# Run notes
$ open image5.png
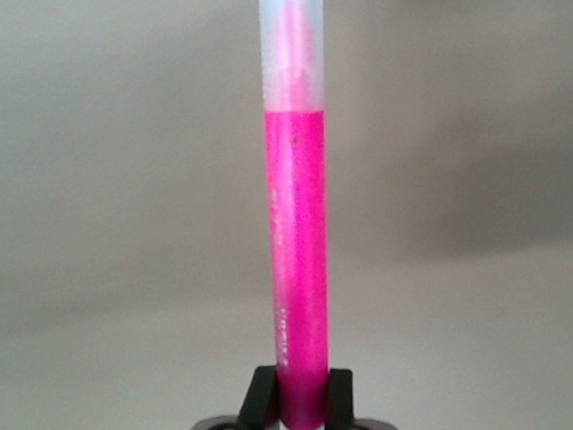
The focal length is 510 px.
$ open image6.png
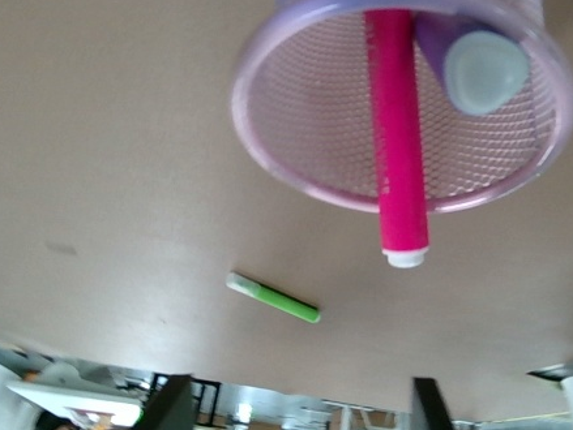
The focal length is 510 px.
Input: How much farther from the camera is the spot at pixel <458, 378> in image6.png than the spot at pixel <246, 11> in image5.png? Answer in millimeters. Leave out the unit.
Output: 595
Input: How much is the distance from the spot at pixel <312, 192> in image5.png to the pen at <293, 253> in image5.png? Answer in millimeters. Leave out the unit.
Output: 17
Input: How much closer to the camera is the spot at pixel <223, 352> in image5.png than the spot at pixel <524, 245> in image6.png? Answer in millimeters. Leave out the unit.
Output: 67
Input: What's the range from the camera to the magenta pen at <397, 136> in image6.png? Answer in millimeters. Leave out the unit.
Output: 132
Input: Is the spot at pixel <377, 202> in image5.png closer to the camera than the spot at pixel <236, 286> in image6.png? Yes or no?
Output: yes
